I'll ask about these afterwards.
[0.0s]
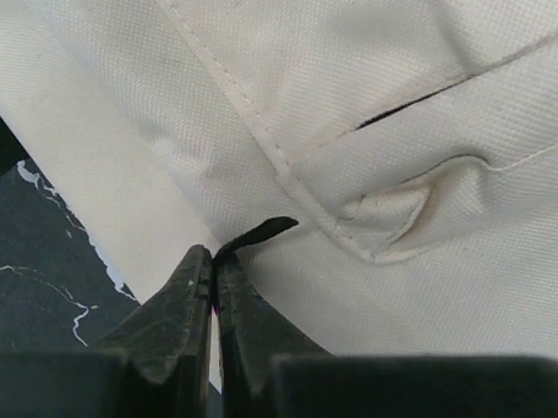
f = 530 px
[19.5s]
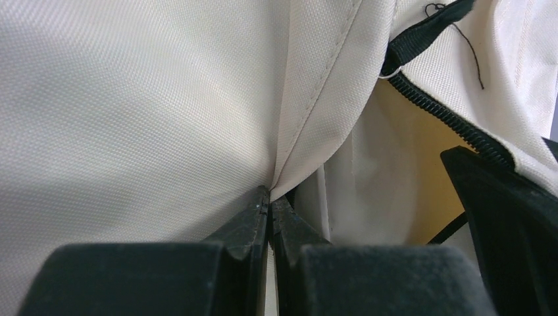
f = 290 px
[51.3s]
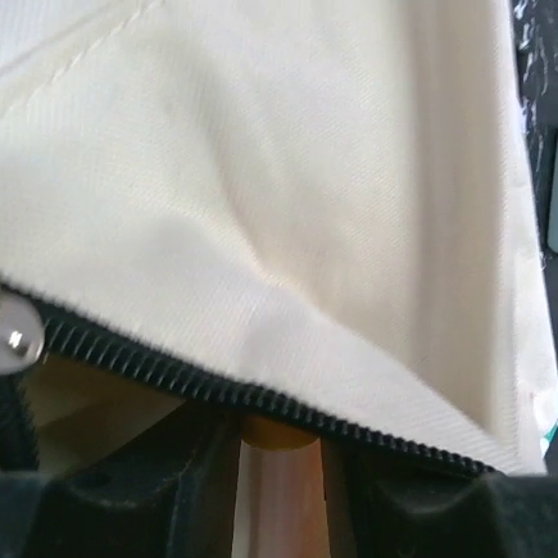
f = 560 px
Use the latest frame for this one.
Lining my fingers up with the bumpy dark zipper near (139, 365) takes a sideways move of 0.7 inches left.
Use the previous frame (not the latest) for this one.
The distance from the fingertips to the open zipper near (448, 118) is 3.5 inches.
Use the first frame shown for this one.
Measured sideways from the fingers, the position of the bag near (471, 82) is 2.0 inches right.
